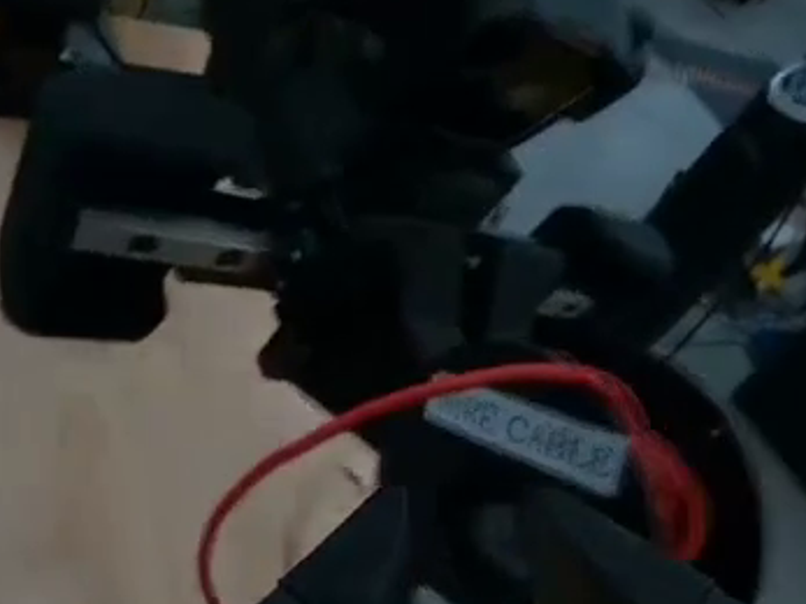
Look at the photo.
Straight-line range from the fingertips to the white label at (567, 449): 0.036 m.
